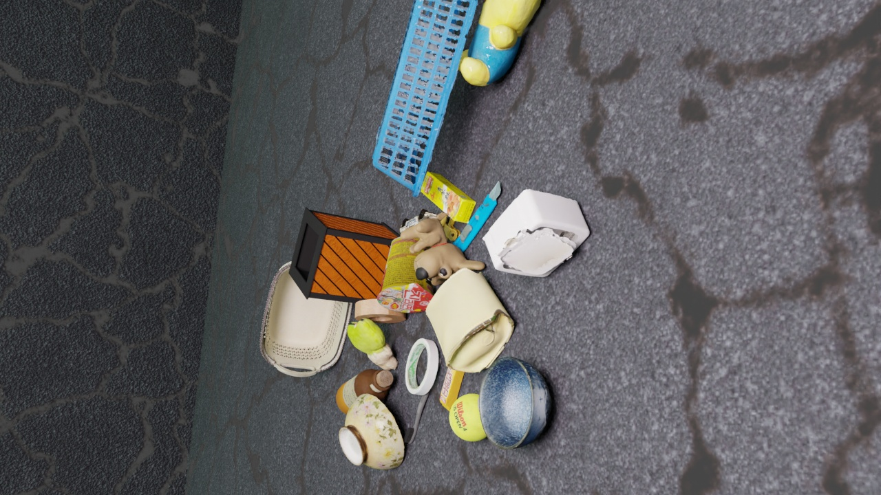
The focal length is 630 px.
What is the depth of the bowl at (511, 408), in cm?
80.6
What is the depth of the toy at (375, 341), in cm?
117.2
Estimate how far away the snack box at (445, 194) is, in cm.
108.5
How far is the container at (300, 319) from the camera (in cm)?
140.9
